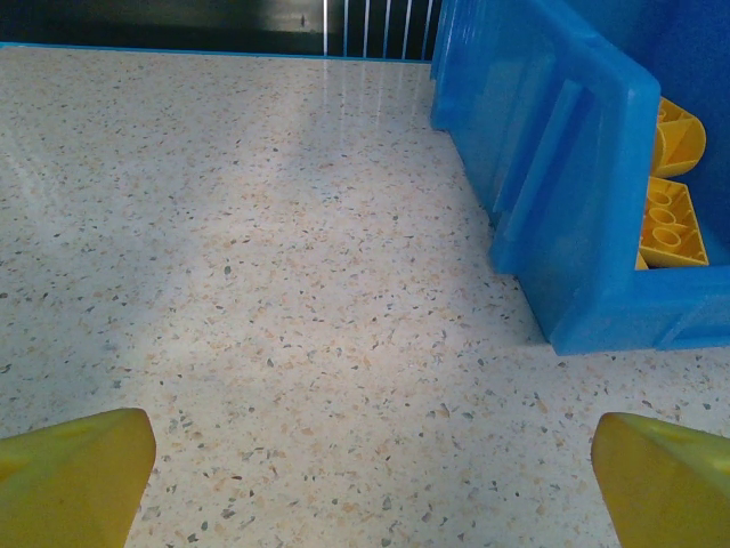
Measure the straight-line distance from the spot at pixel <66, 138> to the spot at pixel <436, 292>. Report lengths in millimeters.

256 millimeters

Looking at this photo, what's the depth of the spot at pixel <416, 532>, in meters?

0.147 meters

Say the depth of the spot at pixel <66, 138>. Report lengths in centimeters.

28.4 centimeters

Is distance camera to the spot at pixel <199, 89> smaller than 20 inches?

yes

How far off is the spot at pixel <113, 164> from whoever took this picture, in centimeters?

26.8 centimeters

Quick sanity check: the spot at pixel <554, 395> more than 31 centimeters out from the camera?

no

